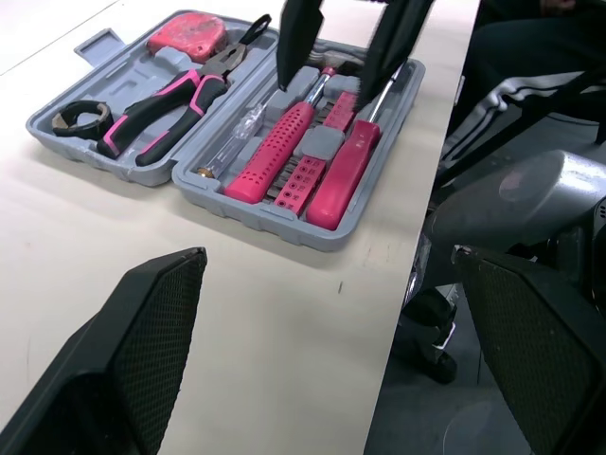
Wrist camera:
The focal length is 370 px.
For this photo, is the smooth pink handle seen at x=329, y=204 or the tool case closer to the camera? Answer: The smooth pink handle
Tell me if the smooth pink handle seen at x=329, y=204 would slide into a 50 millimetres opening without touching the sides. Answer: Yes
